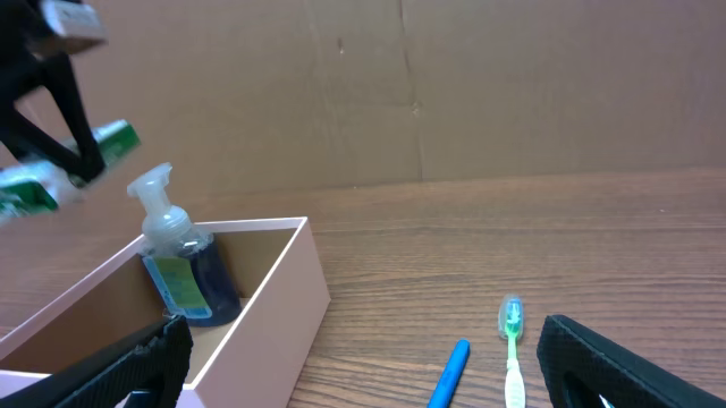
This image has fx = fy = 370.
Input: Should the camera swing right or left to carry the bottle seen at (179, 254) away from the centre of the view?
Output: right
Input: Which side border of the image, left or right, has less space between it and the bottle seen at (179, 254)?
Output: left
